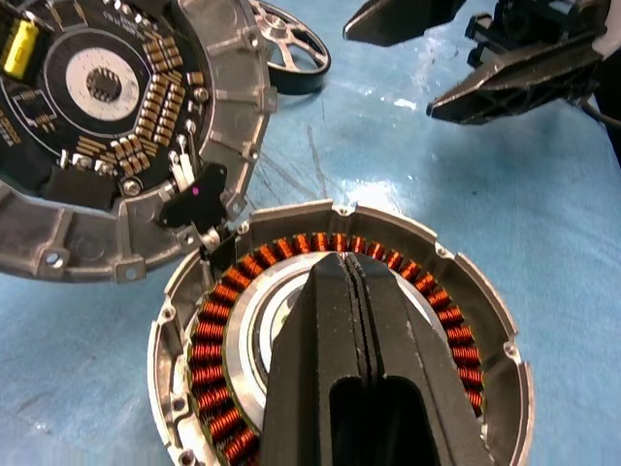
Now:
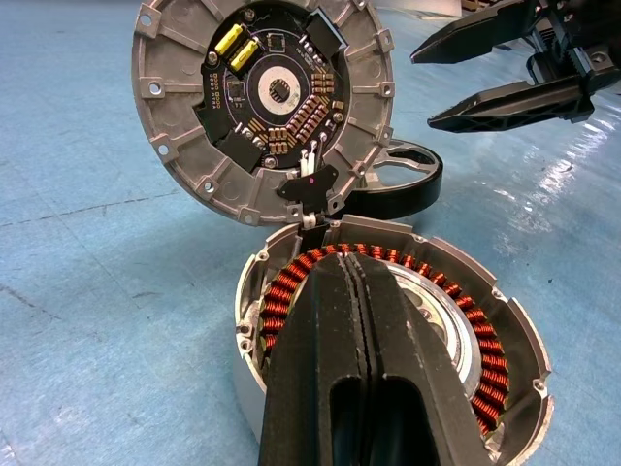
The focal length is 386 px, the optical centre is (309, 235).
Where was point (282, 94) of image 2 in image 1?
[111, 89]
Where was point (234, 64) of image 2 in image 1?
[10, 69]
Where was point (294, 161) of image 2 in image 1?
[164, 172]
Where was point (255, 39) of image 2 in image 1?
[29, 16]
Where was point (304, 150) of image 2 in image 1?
[172, 153]
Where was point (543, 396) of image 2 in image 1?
[518, 362]
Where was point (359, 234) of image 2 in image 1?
[274, 228]
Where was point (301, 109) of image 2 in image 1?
[146, 100]
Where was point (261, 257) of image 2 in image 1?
[167, 315]
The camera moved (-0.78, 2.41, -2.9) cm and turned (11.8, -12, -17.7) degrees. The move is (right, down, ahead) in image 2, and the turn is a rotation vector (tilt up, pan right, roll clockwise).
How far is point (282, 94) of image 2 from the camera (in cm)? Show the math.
Same point in image 1: (111, 89)
Lens distortion: small
Corrected for the turn = (111, 89) rotated by (-11.8, 12, 17.7) degrees = (247, 146)
Disparity in y = 146 − 94 = 52 px
Pixels from centre = 146 − 235 = -89 px
Depth = (focal length × move down − pixels from centre × move ahead) / disparity = (386 × 2.41 − (-89) × (-2.9)) / 52 = (930.26 − 258.1) / 52 = 672.16 / 52 = 12.9 cm
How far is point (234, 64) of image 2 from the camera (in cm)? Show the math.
Same point in image 1: (10, 69)
Lens distortion: small
Corrected for the turn = (10, 69) rotated by (-11.8, 12, 17.7) degrees = (178, 112)
Disparity in x = 178 − 234 = -56 px
Pixels from centre = 178 − 309 = -131 px
Depth = (focal length × move right − pixels from centre × move ahead) / disparity = (386 × (-0.78) − (-131) × (-2.9)) / (-56) = (-301.08 − 379.9) / (-56) = -680.98 / (-56) = 12.2 cm
